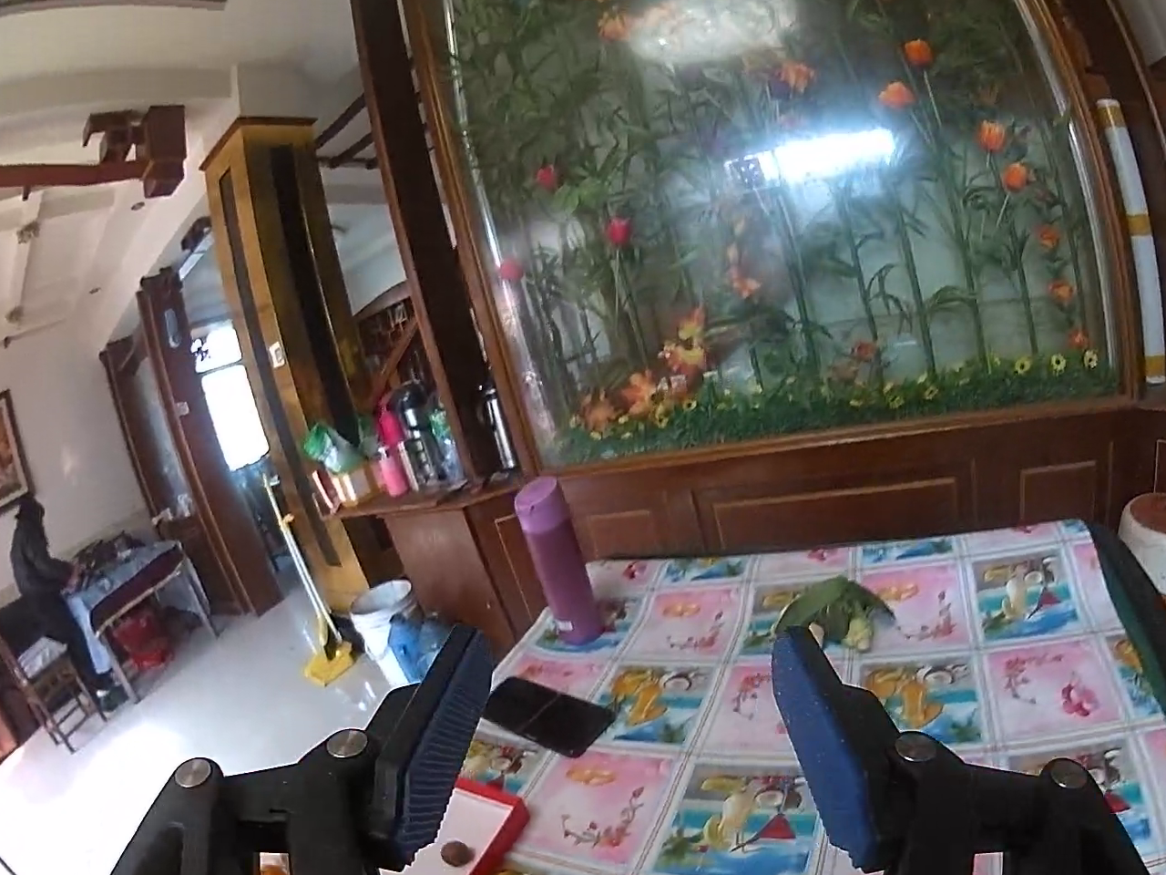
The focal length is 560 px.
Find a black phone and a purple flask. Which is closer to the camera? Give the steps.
Black phone: at (561, 722), depth ≈ 58.0 cm
Purple flask: at (540, 508), depth ≈ 68.9 cm
Compare the depths: 58.0 < 68.9
Answer: black phone
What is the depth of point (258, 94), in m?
1.692
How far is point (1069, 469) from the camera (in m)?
1.094
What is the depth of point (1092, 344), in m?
1.049
